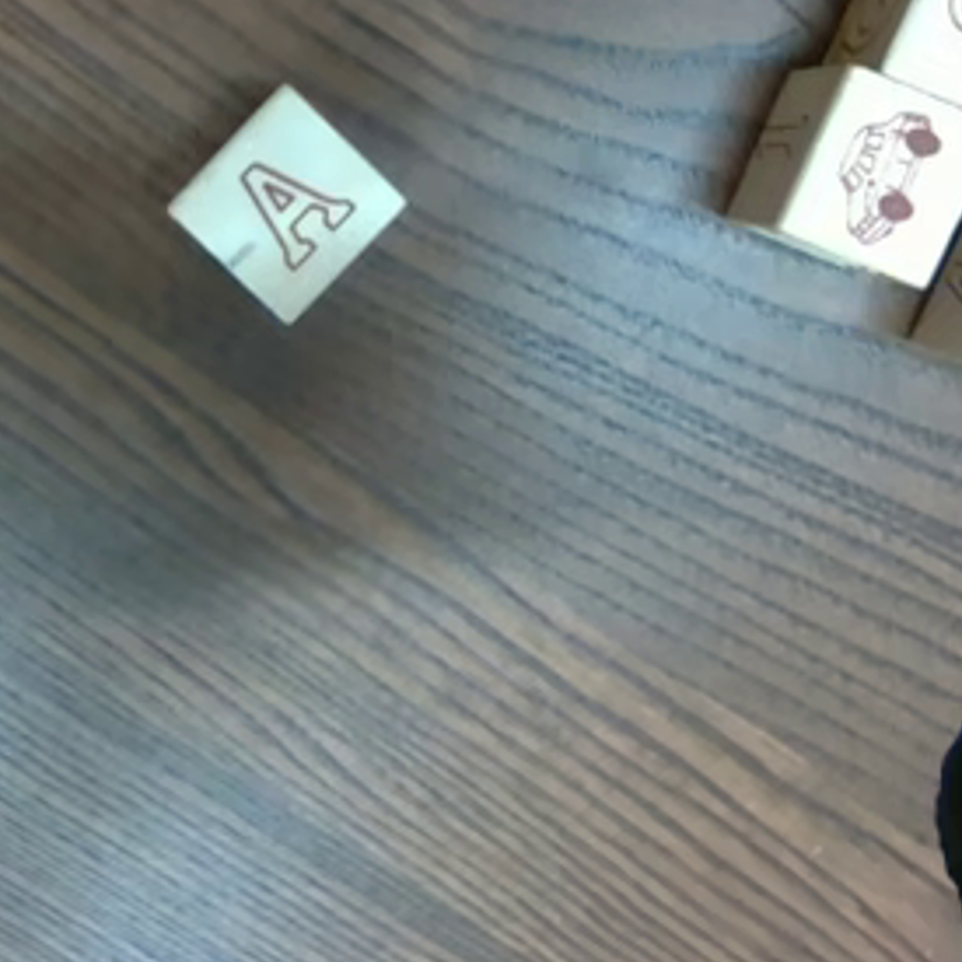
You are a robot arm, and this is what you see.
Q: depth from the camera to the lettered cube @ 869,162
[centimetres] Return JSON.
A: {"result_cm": 19.2}
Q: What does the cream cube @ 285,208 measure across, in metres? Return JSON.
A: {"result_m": 0.030}
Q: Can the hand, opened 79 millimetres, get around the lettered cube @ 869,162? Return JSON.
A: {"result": true}
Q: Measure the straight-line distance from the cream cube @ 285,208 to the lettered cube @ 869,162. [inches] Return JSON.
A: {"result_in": 3.9}
